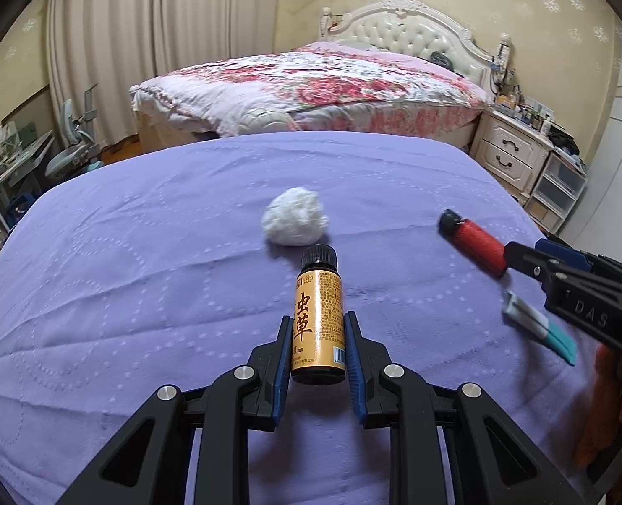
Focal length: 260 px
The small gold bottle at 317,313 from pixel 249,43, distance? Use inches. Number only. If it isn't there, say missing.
125.4
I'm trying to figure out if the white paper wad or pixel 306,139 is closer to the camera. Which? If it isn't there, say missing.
white paper wad
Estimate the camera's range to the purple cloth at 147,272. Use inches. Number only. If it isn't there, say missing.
6.3
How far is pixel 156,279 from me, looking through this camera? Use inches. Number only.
6.2
